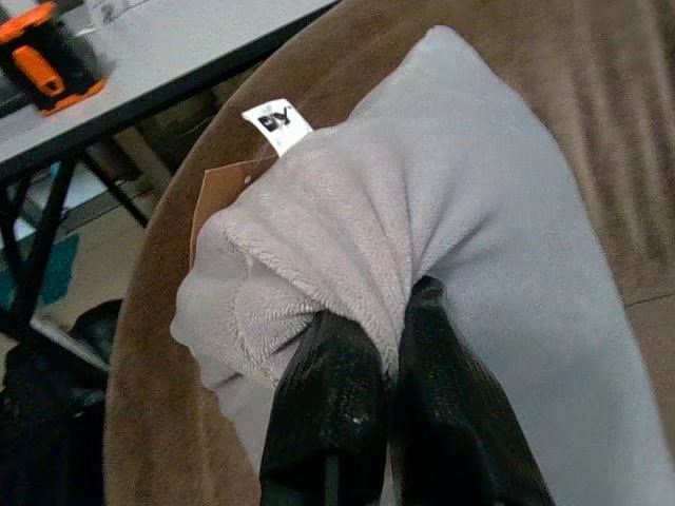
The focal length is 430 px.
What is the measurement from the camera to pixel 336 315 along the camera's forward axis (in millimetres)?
76

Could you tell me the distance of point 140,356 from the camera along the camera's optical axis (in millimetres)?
305

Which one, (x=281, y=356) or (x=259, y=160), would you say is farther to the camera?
(x=259, y=160)

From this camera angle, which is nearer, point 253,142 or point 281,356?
point 281,356

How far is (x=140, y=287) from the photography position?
0.33m

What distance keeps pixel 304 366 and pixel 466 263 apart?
0.179ft

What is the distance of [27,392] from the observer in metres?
0.96

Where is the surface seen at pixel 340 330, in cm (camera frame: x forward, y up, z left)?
(7.2, -1.3, 0.0)

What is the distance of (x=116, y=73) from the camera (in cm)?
49.7

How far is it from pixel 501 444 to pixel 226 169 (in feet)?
1.04

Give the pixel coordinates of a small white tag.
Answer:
(276, 125)

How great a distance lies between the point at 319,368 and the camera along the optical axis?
6.5 cm

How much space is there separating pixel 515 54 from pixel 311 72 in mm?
175

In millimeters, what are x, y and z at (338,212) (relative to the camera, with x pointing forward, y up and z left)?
(88, 8, 0)

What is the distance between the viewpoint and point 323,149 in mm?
101

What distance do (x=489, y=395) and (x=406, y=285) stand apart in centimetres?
2.5

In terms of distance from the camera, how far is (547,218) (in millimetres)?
126

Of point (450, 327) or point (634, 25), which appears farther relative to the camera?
point (634, 25)
